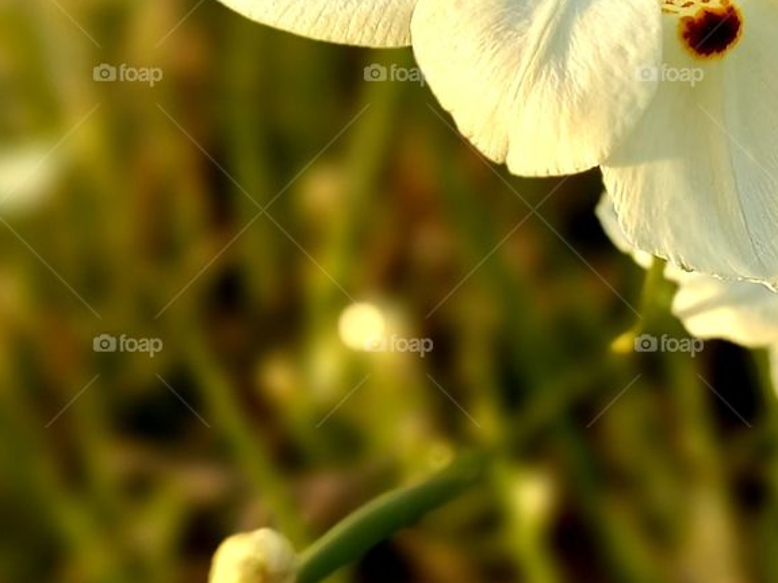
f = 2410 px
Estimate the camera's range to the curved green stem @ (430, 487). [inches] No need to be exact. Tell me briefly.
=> Somewhere near 9 inches.
